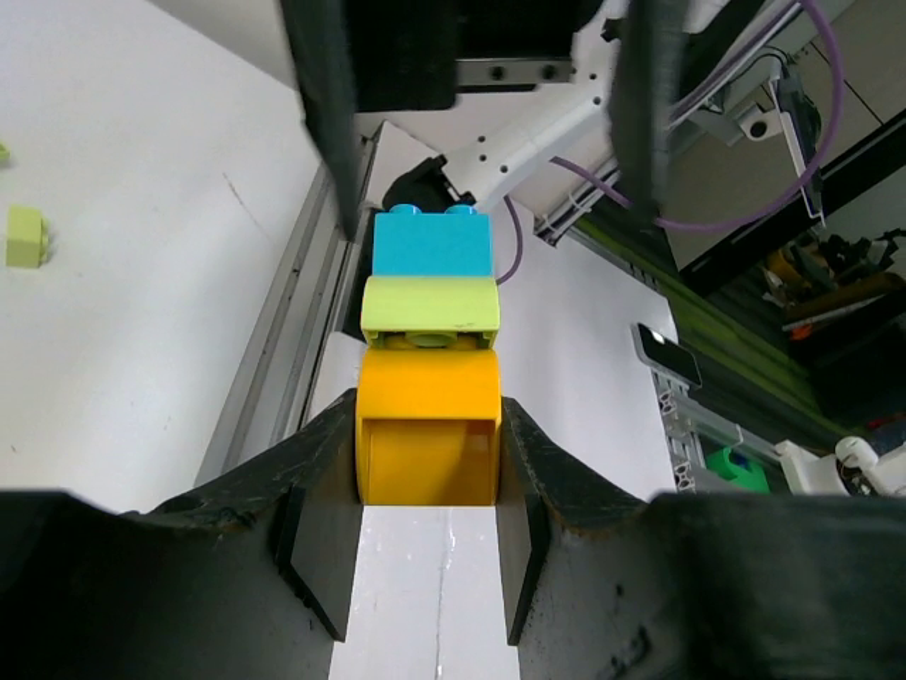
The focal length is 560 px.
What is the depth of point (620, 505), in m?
0.076
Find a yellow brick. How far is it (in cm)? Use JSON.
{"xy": [428, 446], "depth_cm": 12.7}
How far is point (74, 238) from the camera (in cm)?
44.2
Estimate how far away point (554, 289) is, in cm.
83.1
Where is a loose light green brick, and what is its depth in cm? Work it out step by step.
Position in the image: (24, 235)
Opposite edges: (28, 207), (28, 268)
Apparent size = 268 − 207 = 61 px
Real size ≈ 4.4 cm
Depth = focal length × real size ÷ apparent size = 560 × 4.4 ÷ 61 = 40.4 cm
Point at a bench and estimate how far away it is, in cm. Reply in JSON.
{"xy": [143, 157], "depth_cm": 52.3}
